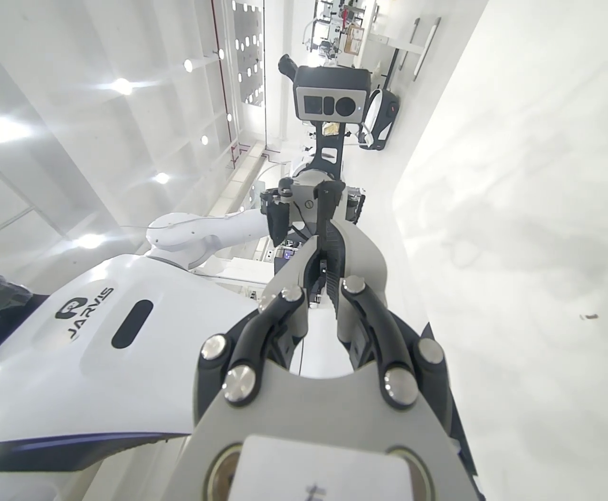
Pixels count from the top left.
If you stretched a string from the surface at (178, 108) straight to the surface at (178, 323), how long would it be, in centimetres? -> 586.1 cm
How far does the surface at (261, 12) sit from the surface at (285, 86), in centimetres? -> 164.6 cm
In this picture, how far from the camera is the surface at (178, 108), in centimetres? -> 457.6 cm
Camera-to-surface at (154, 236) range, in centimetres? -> 47.9 cm
